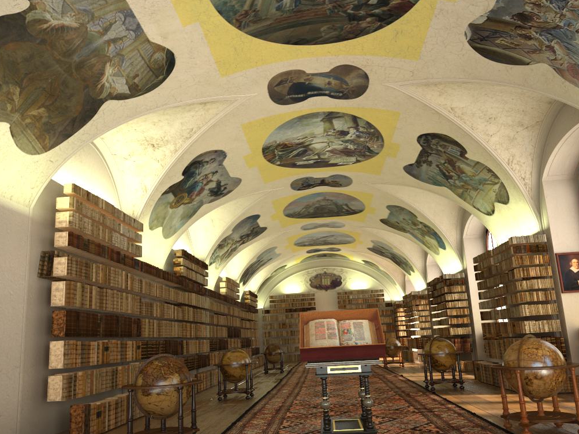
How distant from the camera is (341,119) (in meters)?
14.3

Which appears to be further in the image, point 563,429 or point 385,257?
point 385,257

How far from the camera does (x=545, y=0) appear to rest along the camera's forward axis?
8133 millimetres

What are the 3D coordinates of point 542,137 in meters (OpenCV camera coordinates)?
(6.37, -1.99, 12.92)

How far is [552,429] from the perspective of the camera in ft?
25.6

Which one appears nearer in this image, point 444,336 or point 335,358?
point 335,358

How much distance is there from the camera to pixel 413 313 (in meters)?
28.0

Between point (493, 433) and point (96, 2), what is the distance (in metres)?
8.82

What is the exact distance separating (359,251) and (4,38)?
29.0 m

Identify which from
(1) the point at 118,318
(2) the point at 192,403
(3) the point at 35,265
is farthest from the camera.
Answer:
(1) the point at 118,318

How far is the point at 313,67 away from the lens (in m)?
11.6

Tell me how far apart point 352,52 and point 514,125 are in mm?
4752

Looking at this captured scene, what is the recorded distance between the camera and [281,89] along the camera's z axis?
12.4 metres

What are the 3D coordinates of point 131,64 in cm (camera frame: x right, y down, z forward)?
(-290, -279, 942)

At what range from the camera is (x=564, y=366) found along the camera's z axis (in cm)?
731

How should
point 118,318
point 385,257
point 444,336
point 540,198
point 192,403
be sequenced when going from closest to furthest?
point 192,403 → point 118,318 → point 540,198 → point 444,336 → point 385,257

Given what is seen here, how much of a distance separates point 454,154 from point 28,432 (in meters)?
12.2

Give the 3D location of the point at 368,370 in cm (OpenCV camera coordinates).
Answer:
(117, 228, 756)

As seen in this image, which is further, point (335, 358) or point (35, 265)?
point (35, 265)

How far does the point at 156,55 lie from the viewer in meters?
9.56

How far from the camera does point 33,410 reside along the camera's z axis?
30.3 feet

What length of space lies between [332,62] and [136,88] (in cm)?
425

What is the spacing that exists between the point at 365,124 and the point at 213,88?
4.91 meters
